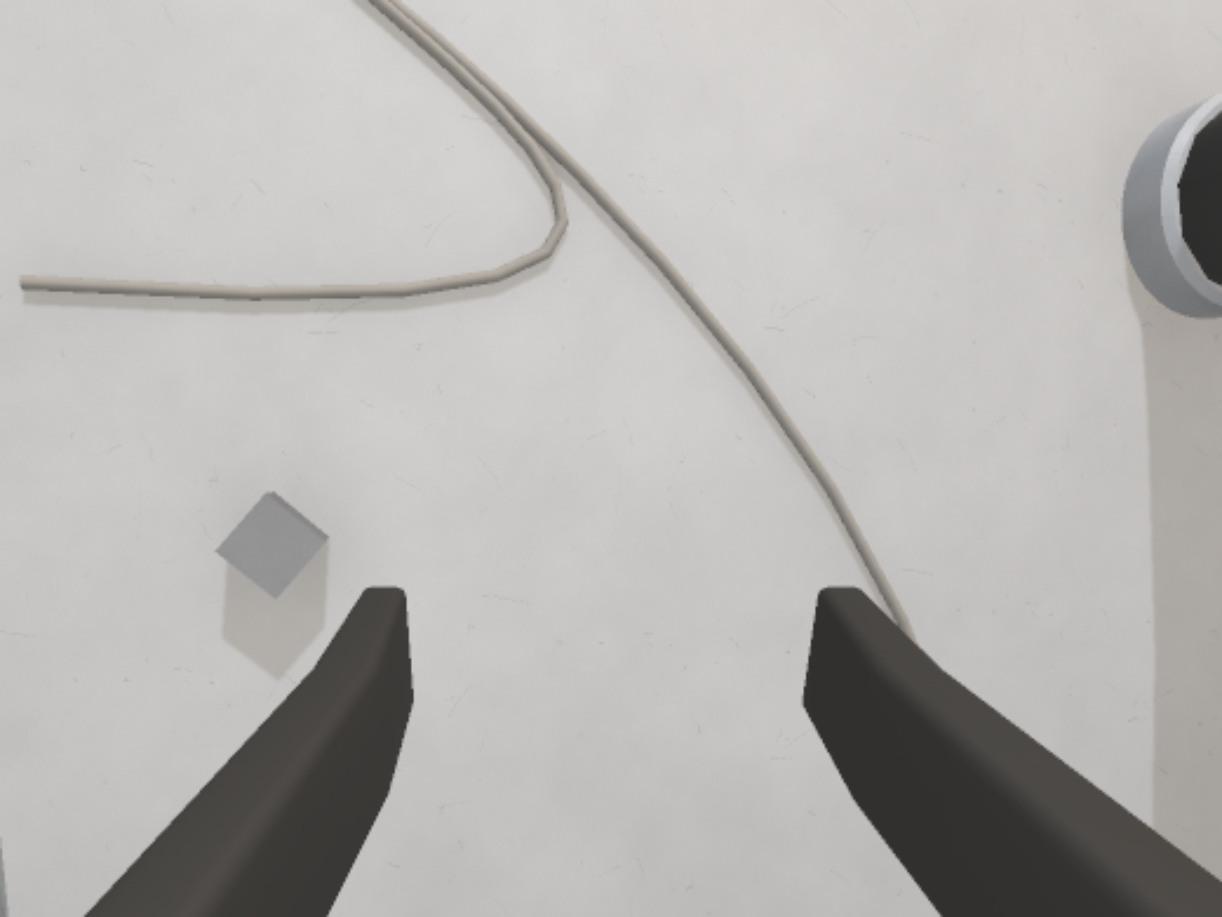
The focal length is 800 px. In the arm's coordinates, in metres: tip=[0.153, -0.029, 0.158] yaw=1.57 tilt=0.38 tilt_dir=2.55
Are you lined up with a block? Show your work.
Block: pixel (271, 544)
Going straight down, the gripper lands at: (467, 548)
Offset right in the image ≈ -0.068 m
Offset up in the image ≈ 0.006 m
Image right, in the arm's axes = (cos(yaw), sin(yaw)) = (cos(1.57), sin(1.57)) = (0.001, 1.000)
Image up, in the arm's axes = (-sin(yaw), cos(yaw)) = (-1.000, 0.001)
Move = offset right * image right + offset up * image up = -0.068 * (0.001, 1.000) + 0.006 * (-1.000, 0.001) = (-0.006, -0.068) m
Goal = tip + move = (0.153, -0.029) + (-0.006, -0.068) = (0.147, -0.097) m
Distance to move = sqrt((-0.006)^2 + (-0.068)^2) = 0.068 m
Lined up (within 0.02 m)? 0.068 >= 0.02, so no
